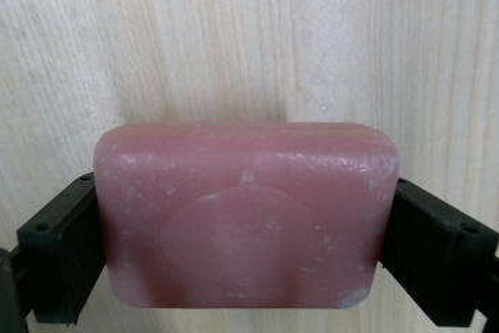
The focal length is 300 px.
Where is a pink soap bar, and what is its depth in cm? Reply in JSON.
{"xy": [246, 204], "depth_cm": 6.8}
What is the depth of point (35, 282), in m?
0.06
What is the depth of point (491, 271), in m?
0.06
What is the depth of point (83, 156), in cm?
12.3
